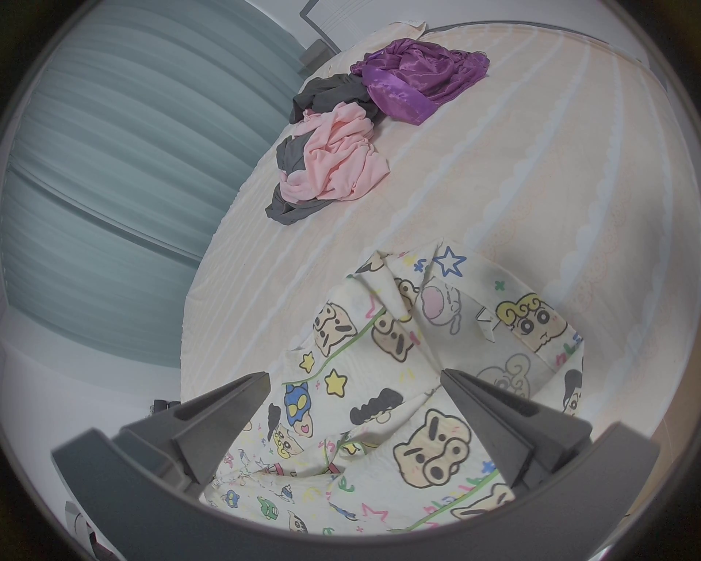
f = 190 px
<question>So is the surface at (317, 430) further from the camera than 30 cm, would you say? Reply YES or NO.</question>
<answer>NO</answer>
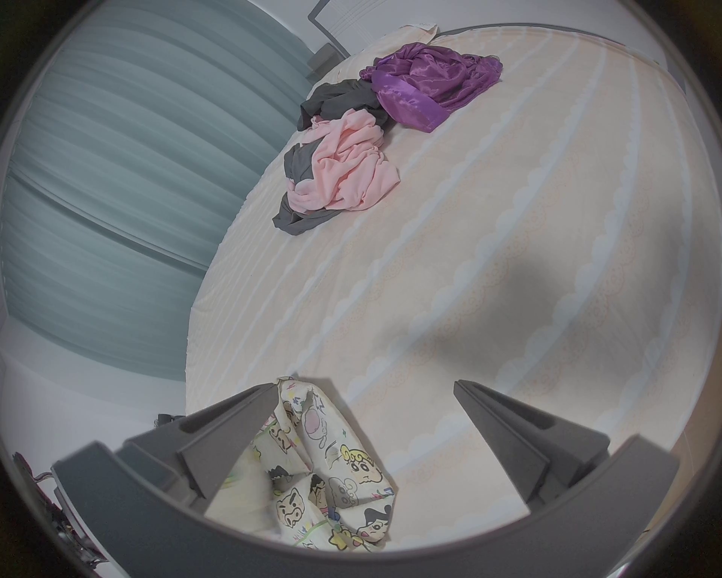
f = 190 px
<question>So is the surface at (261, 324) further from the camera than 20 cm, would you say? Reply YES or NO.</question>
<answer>YES</answer>
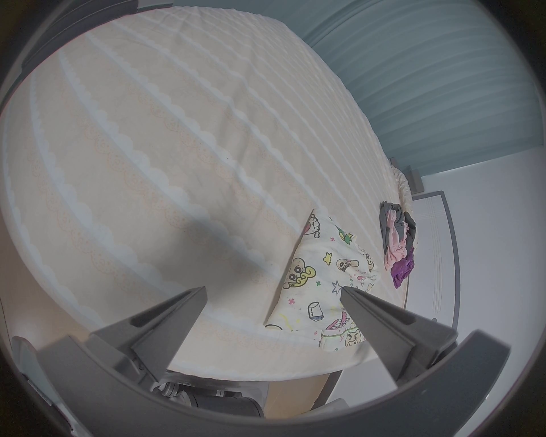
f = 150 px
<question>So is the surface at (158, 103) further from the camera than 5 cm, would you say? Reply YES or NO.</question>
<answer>YES</answer>
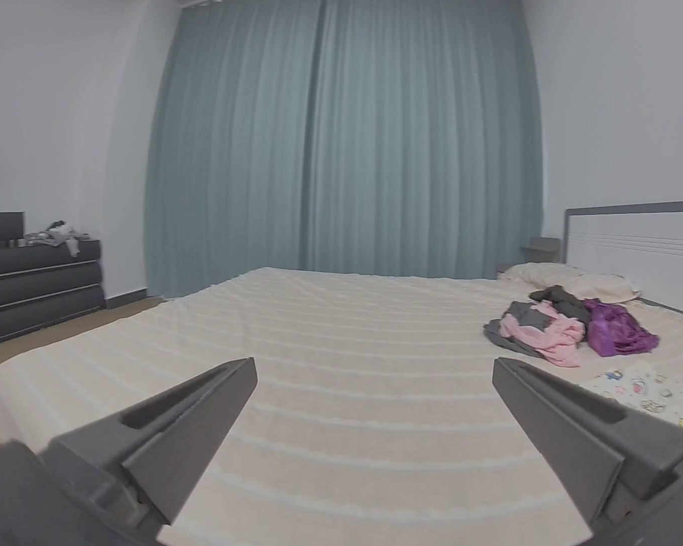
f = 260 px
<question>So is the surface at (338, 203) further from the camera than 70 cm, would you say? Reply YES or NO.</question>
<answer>YES</answer>
